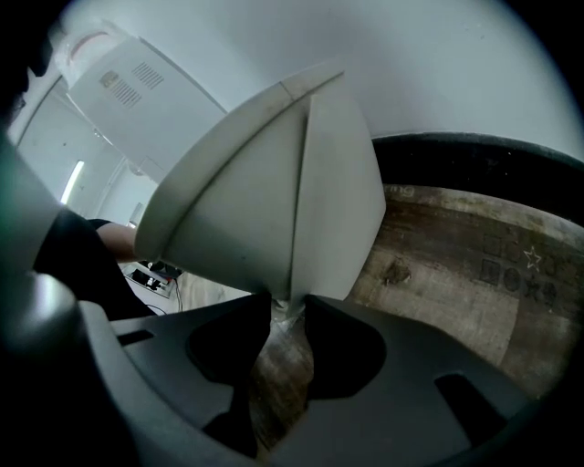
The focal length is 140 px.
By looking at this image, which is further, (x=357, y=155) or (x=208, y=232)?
(x=357, y=155)

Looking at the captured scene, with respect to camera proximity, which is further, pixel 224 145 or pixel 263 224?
pixel 263 224

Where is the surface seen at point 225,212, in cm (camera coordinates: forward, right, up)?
(6.8, -3.4, 0.9)

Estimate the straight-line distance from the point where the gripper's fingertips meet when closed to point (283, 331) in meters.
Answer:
0.17

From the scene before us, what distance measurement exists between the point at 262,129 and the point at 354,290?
0.22m

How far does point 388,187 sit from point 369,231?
164mm

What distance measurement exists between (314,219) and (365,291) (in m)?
0.15

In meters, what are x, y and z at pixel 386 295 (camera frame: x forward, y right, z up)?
(0.157, 0.132, -0.089)

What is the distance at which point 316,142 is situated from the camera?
93 millimetres

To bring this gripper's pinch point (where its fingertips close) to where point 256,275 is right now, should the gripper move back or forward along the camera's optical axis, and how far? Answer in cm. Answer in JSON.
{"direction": "back", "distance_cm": 1.8}

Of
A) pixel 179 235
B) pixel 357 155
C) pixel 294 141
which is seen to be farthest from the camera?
pixel 357 155

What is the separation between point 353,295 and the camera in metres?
0.19

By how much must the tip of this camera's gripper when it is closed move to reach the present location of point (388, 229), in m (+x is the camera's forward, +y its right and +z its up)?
(0.099, 0.172, 0.055)

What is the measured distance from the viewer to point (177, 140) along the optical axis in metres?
0.28

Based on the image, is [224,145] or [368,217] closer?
[224,145]

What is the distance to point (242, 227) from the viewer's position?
75 mm

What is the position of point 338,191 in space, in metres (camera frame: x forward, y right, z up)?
(0.114, 0.042, 0.033)

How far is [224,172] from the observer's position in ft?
0.21

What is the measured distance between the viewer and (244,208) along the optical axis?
0.07 metres

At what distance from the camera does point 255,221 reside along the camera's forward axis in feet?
0.26

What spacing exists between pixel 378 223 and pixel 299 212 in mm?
157

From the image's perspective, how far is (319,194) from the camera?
103mm

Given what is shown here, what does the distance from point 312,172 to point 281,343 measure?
272 mm

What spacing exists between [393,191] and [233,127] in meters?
0.29

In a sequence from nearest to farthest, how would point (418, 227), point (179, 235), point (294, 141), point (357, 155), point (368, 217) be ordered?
point (179, 235) → point (294, 141) → point (357, 155) → point (368, 217) → point (418, 227)

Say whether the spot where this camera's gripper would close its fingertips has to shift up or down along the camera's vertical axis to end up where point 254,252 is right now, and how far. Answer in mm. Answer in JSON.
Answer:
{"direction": "up", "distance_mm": 40}

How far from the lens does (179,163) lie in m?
0.05
